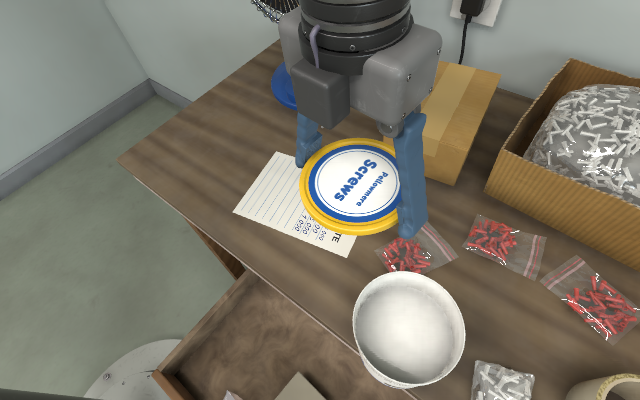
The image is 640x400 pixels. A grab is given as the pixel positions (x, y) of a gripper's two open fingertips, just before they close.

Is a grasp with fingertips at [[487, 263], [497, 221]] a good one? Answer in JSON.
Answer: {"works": true}

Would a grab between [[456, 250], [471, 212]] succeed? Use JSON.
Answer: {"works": false, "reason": "slips"}

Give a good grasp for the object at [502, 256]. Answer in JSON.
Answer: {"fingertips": [[466, 224], [517, 258]]}

